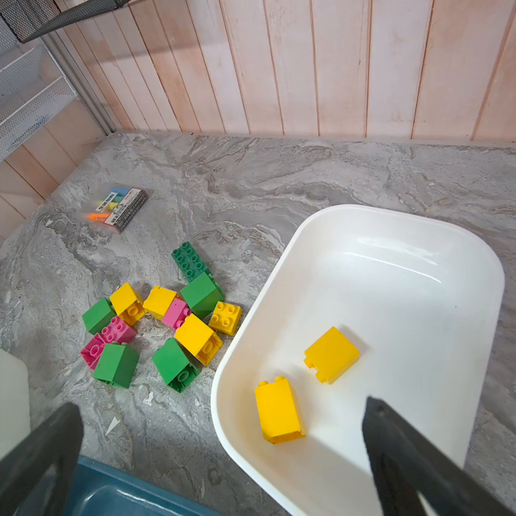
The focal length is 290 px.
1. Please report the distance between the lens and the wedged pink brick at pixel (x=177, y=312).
Approximately 13.5 inches
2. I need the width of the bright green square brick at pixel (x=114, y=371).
Approximately 1.7 inches
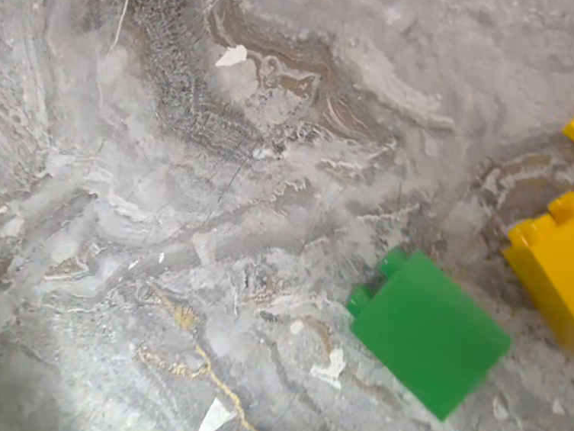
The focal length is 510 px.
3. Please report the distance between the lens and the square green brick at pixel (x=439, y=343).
Approximately 6.1 inches
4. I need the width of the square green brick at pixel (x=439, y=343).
Approximately 1.6 inches
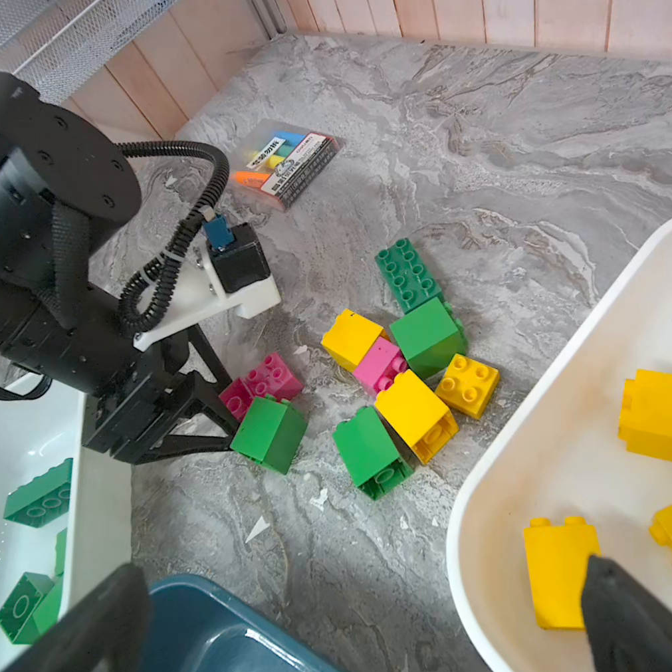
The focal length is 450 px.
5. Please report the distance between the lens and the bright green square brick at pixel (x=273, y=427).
Approximately 12.0 inches
